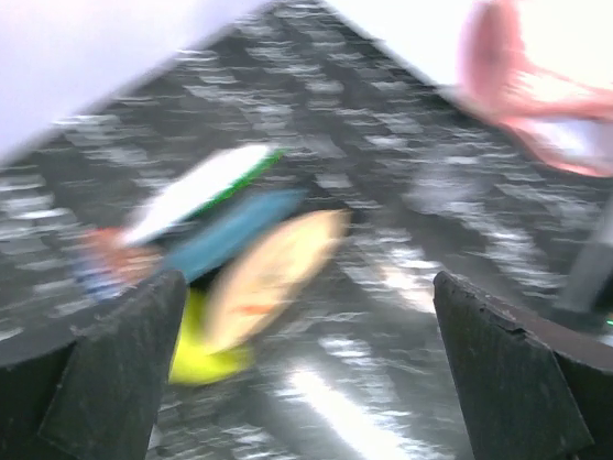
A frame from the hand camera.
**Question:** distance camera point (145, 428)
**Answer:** 11.8 cm.

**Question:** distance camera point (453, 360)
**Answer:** 12.6 cm.

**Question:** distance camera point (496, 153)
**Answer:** 75.8 cm.

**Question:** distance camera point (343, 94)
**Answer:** 75.3 cm.

